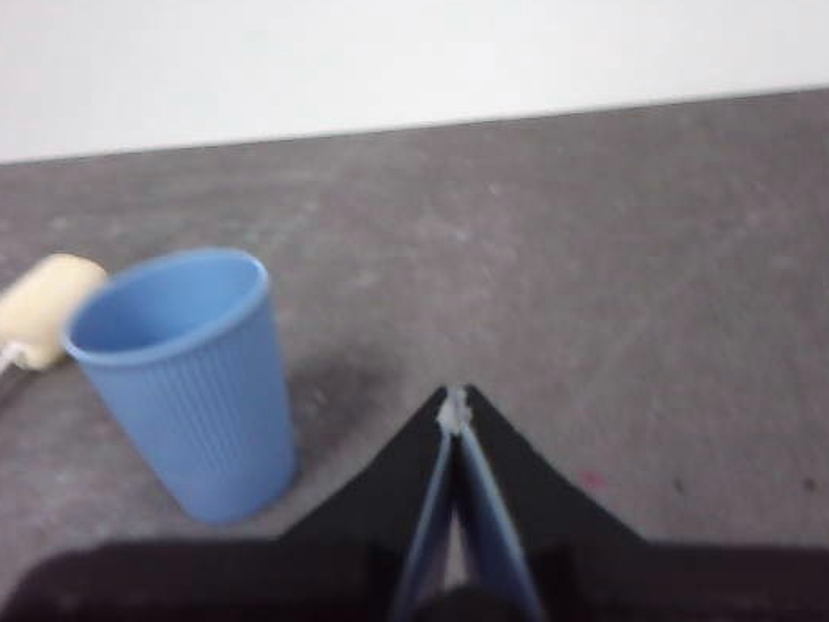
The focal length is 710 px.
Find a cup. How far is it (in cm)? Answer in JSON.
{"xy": [193, 378], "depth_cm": 27.6}
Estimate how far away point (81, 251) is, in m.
0.603
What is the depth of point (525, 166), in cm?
62.7
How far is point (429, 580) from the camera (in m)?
0.101
